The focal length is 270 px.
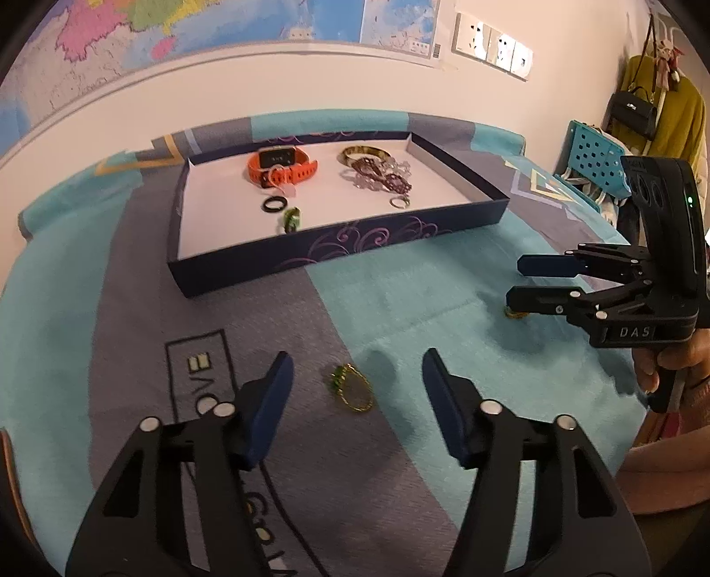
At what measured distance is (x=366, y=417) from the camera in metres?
0.12

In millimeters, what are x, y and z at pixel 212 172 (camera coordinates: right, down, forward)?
(-162, -127, 257)

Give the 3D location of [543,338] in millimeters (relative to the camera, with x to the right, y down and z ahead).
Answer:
(136, 39, 163)

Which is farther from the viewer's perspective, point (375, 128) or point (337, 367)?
point (375, 128)

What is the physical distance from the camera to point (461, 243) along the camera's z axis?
22.3 cm

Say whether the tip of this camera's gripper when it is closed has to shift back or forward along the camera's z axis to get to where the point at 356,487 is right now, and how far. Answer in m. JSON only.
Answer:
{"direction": "back", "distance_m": 0.033}

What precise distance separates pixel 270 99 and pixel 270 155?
125 millimetres

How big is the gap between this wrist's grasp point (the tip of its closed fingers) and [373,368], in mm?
16

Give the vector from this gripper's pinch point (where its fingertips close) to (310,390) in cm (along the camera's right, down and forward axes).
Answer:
(-2.3, 1.8, -0.2)

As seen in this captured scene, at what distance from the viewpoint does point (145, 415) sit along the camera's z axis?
0.10 meters

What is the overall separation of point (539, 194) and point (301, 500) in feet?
1.52

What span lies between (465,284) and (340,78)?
1.138 ft

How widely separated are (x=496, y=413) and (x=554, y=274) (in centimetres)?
17.5

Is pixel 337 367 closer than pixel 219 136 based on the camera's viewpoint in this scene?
Yes

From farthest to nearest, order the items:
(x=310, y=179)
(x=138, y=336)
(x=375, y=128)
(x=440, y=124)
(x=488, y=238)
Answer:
(x=440, y=124), (x=375, y=128), (x=310, y=179), (x=488, y=238), (x=138, y=336)

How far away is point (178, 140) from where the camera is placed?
0.26m

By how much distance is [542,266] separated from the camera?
18.9 centimetres

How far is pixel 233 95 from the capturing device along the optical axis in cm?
27.4

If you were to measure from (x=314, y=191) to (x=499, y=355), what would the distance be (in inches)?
8.31

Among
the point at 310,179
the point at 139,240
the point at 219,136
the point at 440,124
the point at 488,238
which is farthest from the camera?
the point at 440,124

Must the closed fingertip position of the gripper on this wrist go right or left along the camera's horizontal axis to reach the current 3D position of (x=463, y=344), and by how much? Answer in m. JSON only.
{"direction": "right", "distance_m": 0.065}

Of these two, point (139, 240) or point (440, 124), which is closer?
point (139, 240)

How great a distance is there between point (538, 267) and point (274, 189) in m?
0.25

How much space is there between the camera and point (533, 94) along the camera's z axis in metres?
0.45

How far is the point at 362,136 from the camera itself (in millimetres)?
316

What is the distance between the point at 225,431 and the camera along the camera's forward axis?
0.06 metres

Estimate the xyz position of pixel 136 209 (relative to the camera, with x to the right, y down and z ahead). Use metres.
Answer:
(-0.235, -0.081, 0.211)
